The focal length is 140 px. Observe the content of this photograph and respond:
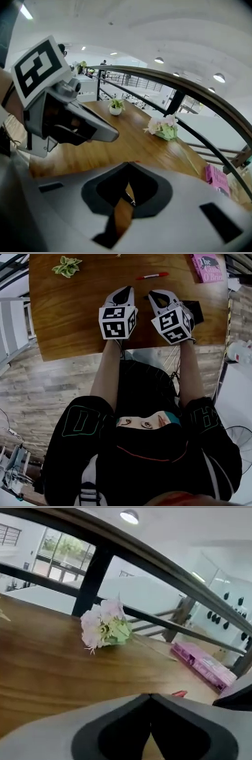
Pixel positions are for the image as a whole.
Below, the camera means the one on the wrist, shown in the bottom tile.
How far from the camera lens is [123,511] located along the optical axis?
2.752 meters

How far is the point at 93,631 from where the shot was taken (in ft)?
0.869

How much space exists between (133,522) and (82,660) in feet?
13.370

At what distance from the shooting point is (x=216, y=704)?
0.355 feet

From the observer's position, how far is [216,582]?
336.2 centimetres

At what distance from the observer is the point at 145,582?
1.961 meters

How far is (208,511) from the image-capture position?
189.2 centimetres

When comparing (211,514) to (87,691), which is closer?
(87,691)

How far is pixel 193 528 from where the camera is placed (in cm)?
228.0

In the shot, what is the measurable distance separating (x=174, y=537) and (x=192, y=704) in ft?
12.779

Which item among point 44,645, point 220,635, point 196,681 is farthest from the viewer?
point 220,635

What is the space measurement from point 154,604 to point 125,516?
273.2cm

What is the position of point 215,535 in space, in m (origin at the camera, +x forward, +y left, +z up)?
(1.750, -1.526, 1.748)

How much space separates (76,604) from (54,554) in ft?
17.013

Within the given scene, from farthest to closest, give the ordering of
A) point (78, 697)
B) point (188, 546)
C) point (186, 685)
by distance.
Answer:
point (188, 546)
point (186, 685)
point (78, 697)

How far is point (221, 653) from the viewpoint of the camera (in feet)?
9.047

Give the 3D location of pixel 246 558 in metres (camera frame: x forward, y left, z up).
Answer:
(2.525, -3.196, 2.051)

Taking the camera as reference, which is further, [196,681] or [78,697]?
[196,681]

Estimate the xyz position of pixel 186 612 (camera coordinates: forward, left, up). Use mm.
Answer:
(2255, -1081, 388)

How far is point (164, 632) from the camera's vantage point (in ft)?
8.176

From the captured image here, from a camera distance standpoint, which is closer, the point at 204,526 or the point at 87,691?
the point at 87,691

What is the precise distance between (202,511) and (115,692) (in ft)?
12.231

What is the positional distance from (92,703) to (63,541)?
18.502ft
